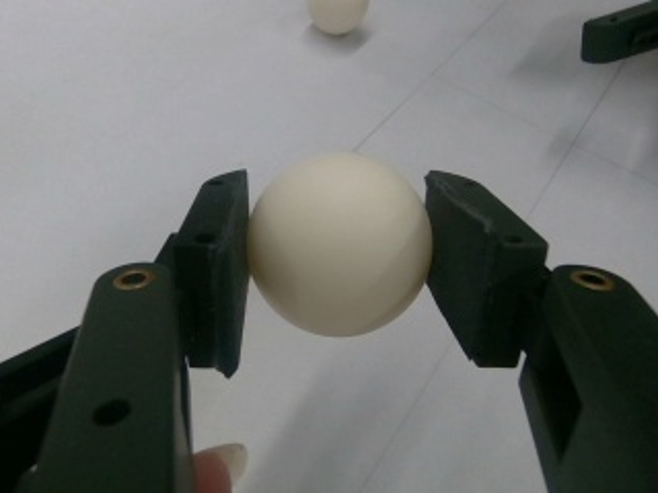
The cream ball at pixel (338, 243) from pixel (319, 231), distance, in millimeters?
5 mm

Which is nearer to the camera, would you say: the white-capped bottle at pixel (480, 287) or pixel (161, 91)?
No white-capped bottle in view, so I can't say.

